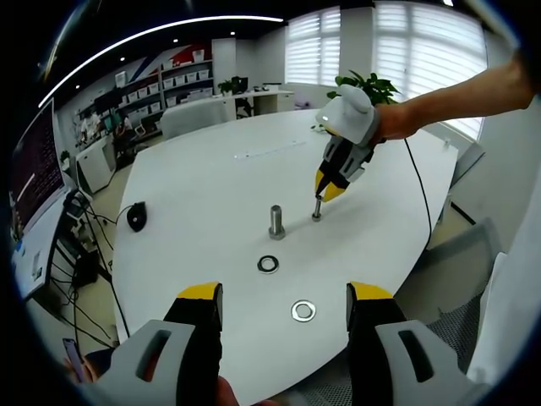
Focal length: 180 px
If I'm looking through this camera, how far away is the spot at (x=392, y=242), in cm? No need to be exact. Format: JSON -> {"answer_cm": 32}
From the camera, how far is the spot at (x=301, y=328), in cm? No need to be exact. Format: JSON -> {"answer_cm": 21}
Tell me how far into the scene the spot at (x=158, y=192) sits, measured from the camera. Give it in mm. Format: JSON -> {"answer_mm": 469}
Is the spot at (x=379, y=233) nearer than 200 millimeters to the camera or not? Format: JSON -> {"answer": false}
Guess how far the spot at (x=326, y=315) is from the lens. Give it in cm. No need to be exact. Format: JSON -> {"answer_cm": 22}
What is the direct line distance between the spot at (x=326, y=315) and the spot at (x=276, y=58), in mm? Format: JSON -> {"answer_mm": 5462}
